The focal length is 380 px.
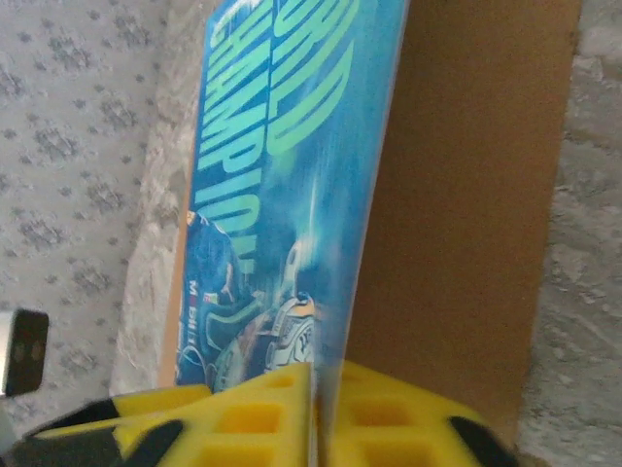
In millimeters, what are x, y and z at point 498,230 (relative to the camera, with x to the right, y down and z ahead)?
(60, -1, 122)

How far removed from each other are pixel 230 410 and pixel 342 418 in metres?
0.02

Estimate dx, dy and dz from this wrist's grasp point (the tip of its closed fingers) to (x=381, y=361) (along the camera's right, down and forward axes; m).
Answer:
(0.027, 0.016, 0.059)

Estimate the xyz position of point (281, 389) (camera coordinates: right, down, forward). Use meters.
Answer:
(-0.006, 0.031, 0.075)

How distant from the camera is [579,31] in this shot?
0.361ft

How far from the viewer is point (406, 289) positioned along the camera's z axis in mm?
147

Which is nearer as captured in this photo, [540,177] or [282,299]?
[540,177]

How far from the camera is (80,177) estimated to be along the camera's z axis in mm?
487

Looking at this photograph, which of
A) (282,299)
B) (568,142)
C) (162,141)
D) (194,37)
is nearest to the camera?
(568,142)

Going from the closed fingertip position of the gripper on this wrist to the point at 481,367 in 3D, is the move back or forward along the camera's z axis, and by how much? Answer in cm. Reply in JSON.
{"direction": "forward", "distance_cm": 2.7}

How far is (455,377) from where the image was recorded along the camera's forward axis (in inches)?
5.01

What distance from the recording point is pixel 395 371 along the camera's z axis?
0.15 metres

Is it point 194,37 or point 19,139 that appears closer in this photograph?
point 194,37

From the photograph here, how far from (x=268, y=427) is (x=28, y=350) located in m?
0.19

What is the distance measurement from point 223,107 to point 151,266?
0.20 m

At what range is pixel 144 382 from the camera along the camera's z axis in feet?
1.25

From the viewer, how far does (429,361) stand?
5.33 inches

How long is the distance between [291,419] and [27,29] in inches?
22.50

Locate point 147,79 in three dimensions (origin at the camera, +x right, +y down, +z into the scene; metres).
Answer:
(-0.230, -0.215, 0.525)

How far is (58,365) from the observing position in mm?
495

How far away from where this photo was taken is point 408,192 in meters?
0.15

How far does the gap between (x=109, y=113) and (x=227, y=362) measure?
0.41m

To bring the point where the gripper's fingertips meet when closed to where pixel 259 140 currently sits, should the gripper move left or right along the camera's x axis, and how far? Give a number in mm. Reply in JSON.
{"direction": "left", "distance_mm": 34}

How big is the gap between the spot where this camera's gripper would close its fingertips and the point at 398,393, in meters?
0.03

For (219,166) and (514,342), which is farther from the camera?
(219,166)

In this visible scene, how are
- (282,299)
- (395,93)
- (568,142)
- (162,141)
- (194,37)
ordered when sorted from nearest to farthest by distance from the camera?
(568,142) < (395,93) < (282,299) < (194,37) < (162,141)

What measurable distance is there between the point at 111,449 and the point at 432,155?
0.16 meters
